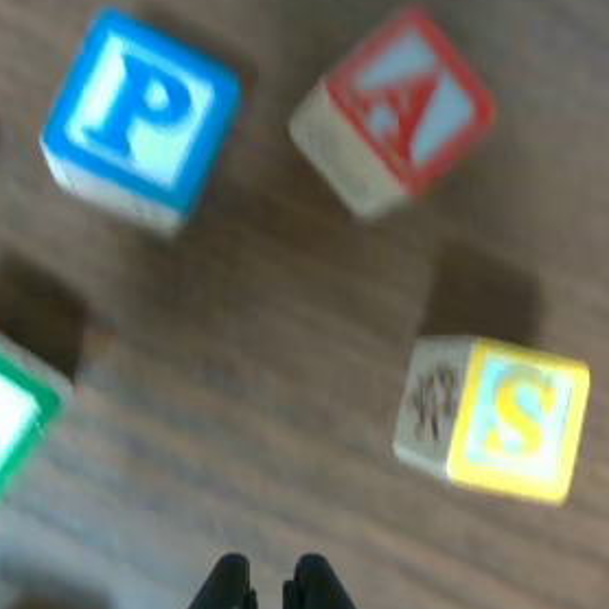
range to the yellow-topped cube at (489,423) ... 15.3 centimetres.
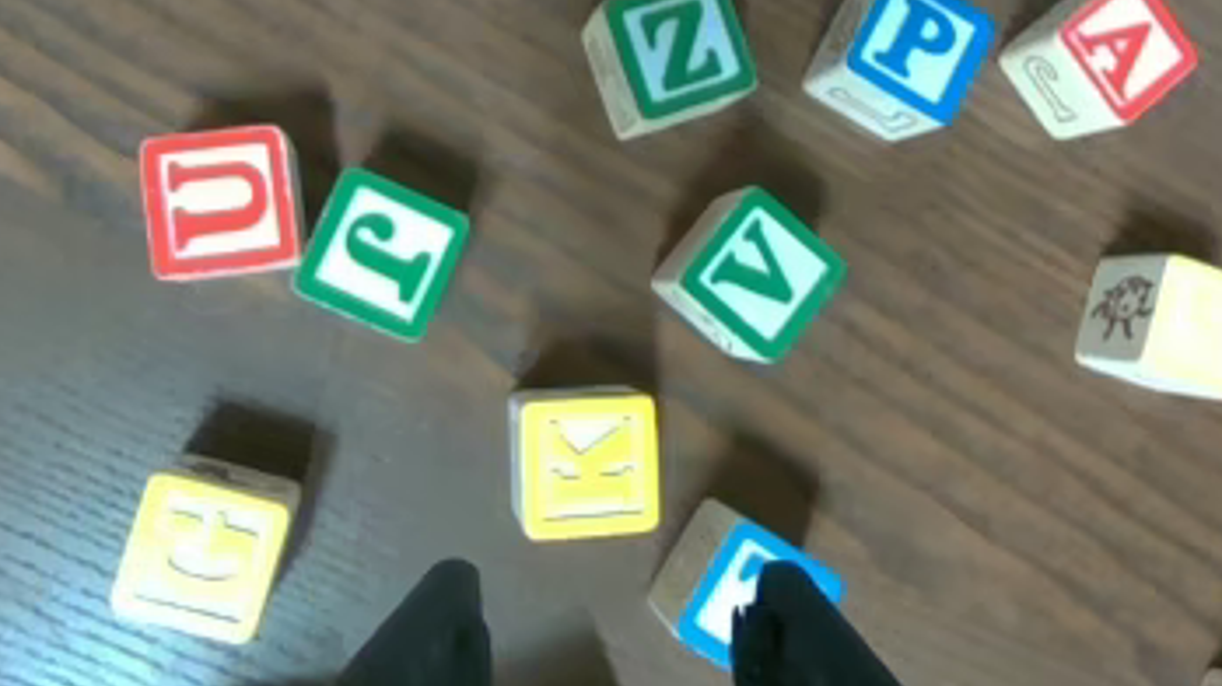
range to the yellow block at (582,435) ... 25.2 centimetres.
